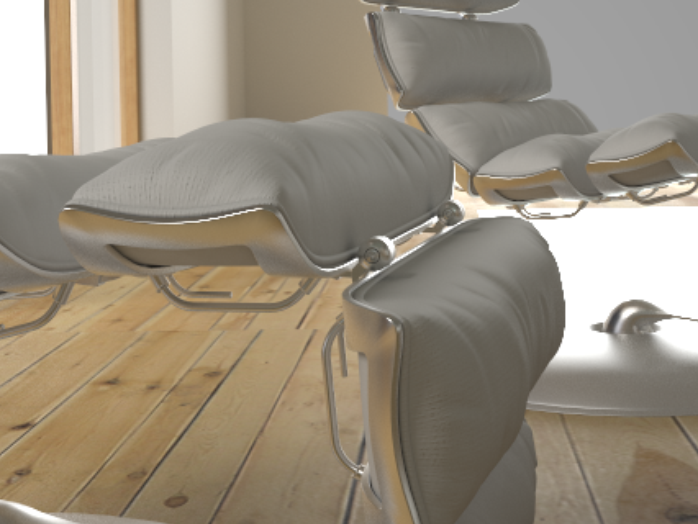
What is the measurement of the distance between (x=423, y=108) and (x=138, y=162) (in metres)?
1.15

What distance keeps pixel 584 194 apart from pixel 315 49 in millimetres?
5701

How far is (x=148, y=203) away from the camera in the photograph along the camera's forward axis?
2.51ft

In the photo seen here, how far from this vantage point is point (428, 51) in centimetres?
194

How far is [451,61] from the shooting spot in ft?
6.51

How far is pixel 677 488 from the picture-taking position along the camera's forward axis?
59.3 inches

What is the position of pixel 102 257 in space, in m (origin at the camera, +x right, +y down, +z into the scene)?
(-0.13, 0.00, 0.80)

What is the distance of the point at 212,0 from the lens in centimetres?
639

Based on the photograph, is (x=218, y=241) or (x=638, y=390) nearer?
(x=218, y=241)

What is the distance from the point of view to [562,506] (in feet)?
4.77

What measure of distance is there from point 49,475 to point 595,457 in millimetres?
599

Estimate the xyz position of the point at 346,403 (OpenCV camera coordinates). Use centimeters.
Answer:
(0, 19, 194)

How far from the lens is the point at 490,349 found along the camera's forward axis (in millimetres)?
812

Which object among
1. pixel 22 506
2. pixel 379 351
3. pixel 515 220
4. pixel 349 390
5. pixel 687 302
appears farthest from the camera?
pixel 687 302

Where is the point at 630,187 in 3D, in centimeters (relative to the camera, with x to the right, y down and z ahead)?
(36, -10, 185)

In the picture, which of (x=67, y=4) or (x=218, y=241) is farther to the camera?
(x=67, y=4)

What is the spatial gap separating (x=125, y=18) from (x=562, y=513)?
13.6ft

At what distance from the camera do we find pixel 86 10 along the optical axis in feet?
15.4

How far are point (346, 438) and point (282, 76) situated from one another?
19.2ft

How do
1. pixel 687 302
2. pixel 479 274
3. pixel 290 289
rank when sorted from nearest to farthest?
pixel 479 274 < pixel 687 302 < pixel 290 289

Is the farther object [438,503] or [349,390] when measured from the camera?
[349,390]

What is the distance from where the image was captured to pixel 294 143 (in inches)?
33.3

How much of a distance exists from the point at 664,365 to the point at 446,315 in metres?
1.18
